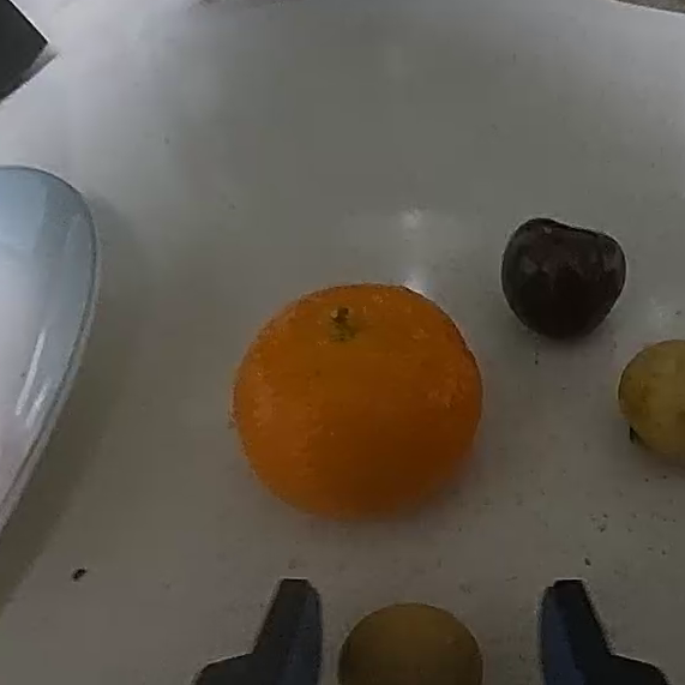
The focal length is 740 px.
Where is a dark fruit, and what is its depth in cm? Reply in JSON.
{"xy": [560, 271], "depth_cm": 15.9}
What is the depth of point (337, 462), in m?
0.128
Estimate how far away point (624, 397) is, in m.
0.146
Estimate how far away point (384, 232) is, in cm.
20.3
